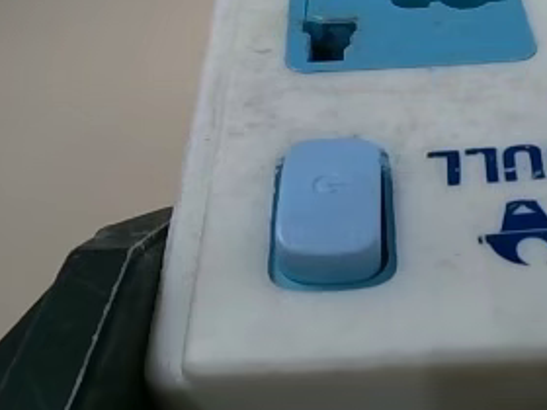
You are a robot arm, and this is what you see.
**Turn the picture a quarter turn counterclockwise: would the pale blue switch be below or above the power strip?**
Below

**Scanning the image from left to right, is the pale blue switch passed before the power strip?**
Yes

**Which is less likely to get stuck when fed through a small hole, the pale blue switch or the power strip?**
The pale blue switch

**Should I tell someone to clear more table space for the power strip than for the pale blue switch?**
Yes

